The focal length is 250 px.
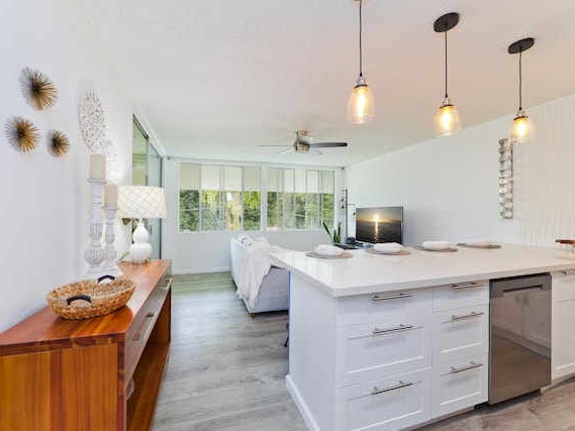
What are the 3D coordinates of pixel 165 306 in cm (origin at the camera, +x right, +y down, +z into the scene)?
(-107, 79, 217)

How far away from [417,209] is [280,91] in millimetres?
3062

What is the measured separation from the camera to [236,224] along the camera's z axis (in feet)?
17.9

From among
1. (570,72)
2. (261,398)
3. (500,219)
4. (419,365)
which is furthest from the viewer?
(500,219)

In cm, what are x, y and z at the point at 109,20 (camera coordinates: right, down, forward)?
(-104, -114, 144)

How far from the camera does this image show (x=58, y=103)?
46.4 inches

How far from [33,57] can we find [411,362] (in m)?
2.24

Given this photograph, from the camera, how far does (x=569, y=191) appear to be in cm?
253

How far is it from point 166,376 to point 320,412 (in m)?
1.21

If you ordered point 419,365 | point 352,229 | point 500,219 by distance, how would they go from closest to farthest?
point 419,365 → point 500,219 → point 352,229

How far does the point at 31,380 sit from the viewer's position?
0.74m

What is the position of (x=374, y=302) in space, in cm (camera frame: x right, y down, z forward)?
(42, 42, 124)

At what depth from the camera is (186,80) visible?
2.10 meters

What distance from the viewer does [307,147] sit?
3459 millimetres

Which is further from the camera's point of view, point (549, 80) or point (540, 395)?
point (549, 80)

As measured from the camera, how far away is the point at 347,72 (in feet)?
6.64

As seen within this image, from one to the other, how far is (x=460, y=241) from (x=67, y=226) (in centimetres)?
417

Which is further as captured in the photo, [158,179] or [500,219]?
[158,179]

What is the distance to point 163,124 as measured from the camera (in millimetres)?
3164

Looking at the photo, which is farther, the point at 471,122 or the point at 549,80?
the point at 471,122

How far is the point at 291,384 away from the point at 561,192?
3.12 m

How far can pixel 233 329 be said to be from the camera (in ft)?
8.59

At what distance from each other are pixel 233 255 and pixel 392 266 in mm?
3087
